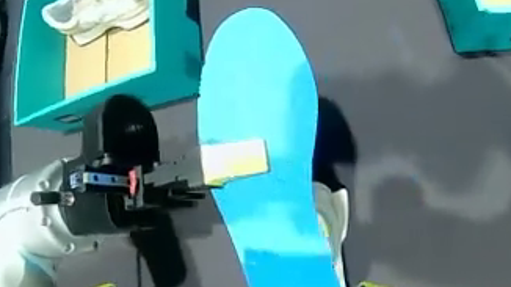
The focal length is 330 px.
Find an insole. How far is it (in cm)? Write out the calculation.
Location: (256, 88)
Edge pixels: (215, 200), (311, 187)
Size in pixels = sqrt((311 - 215)**2 + (200 - 187)**2) = 97 px
Real size ~ 6.4 cm
Depth = focal length * real size / size in pixels = 330 * 6.4 / 97 = 21.8 cm
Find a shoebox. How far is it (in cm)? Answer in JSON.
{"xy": [155, 57], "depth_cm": 40.8}
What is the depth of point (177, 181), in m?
0.213
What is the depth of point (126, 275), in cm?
61.2
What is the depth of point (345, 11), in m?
0.442
